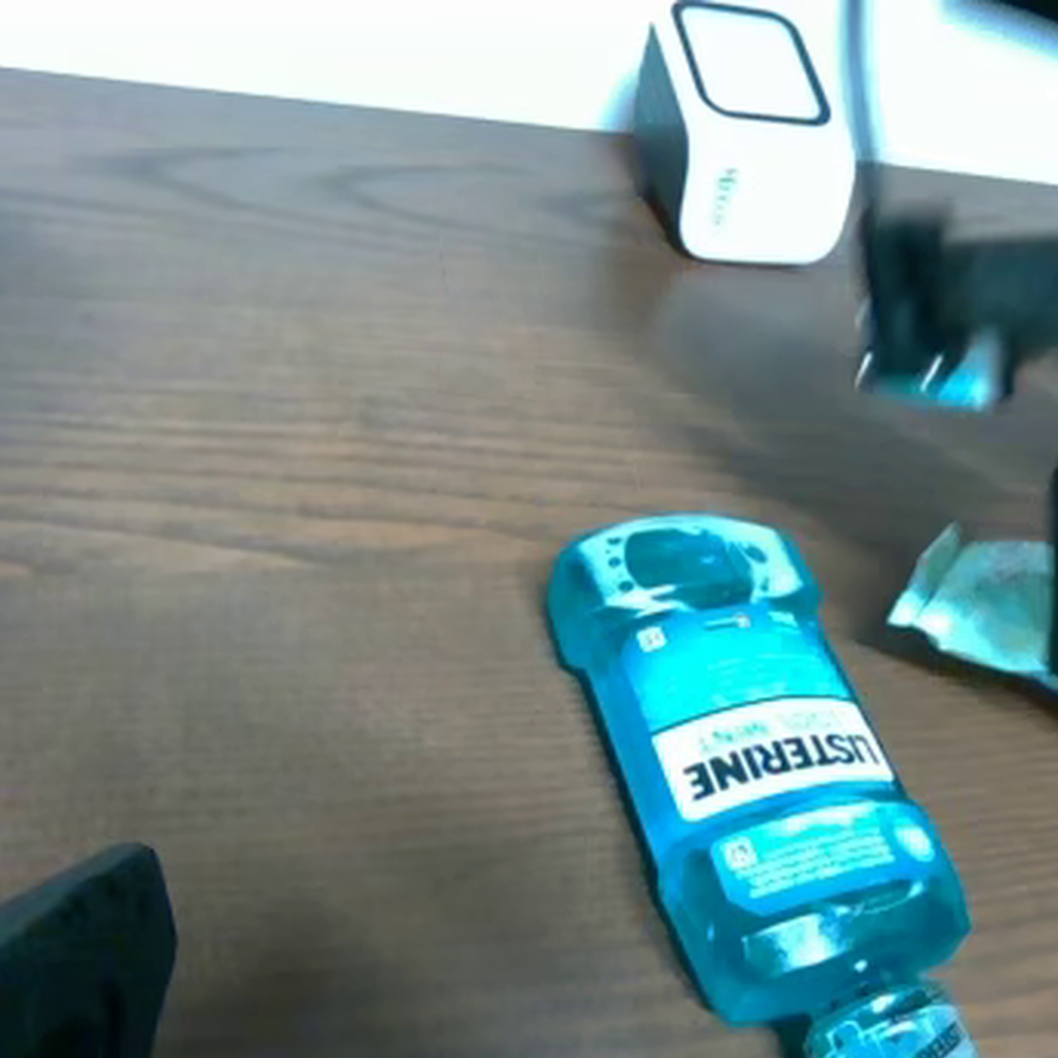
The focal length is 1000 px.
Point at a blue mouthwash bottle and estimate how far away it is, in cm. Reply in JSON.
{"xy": [807, 881], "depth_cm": 21.2}
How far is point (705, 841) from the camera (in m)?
0.22
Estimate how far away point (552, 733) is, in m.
0.27
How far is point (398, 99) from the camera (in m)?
0.55
